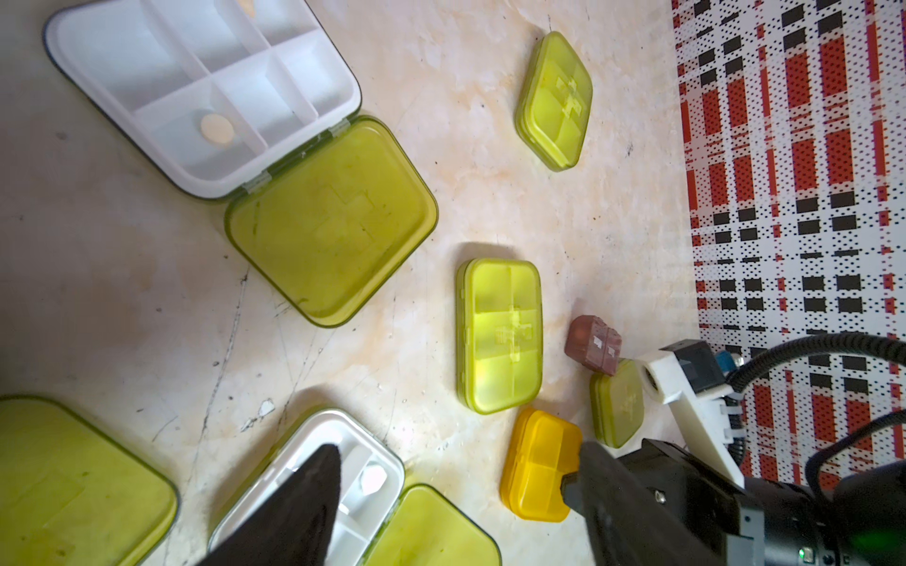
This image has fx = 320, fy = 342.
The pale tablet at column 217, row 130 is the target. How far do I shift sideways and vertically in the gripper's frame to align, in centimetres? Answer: left 9.7 cm, then up 8.0 cm
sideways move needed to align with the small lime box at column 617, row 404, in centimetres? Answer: right 15.8 cm
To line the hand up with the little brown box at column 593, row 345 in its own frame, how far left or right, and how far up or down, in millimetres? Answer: right 123 mm, then down 89 mm
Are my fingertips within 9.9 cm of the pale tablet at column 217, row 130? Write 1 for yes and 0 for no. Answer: 0
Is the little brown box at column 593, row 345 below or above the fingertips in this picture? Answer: above
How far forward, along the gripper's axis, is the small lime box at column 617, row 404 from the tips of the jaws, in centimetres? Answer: 16.2 cm
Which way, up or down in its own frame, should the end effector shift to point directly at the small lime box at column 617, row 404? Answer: down
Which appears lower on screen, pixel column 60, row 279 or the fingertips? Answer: the fingertips
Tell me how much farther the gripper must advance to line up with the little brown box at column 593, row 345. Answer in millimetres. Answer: 164 mm
